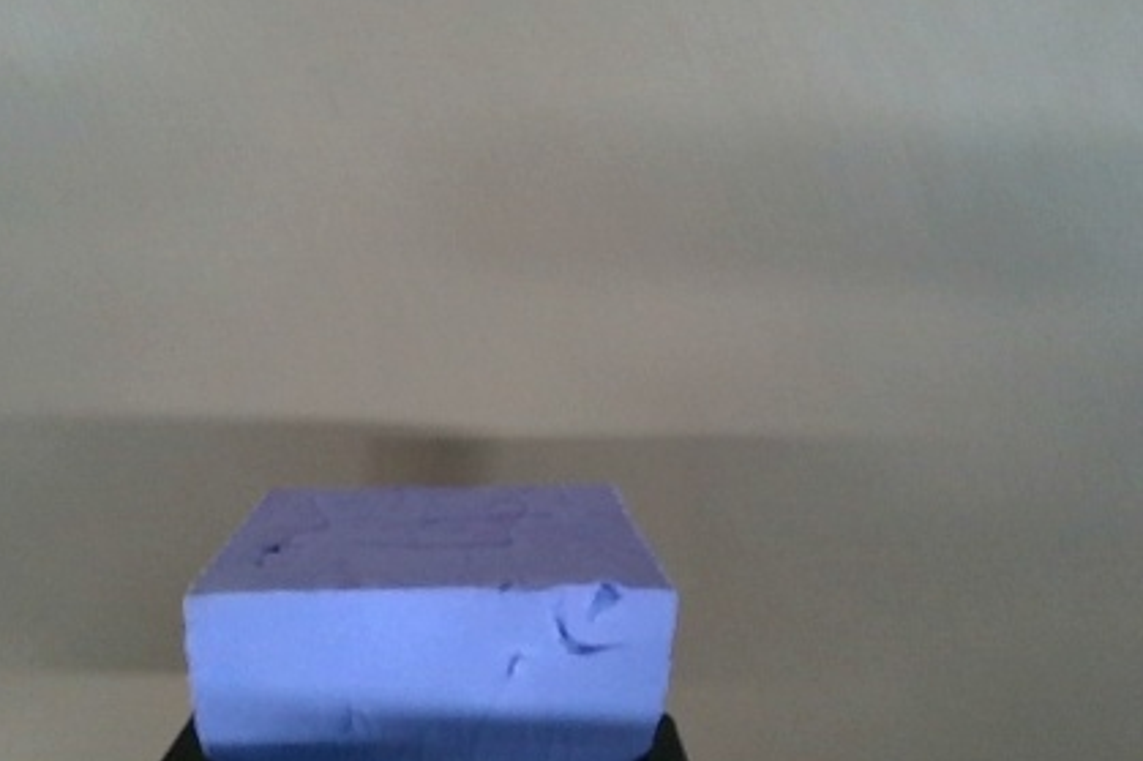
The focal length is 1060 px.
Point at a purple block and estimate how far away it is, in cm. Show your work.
Position in the image: (426, 669)
Endpoints: (211, 756), (645, 747)
Size in pixels = √((645 − 211)² + (756 − 747)²) = 434 px
Actual size ≈ 5.6 cm
Depth = focal length × actual size / size in pixels = 1060 × 5.6 / 434 = 13.7 cm
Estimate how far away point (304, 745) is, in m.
0.134
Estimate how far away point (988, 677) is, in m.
0.260
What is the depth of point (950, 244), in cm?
22.9
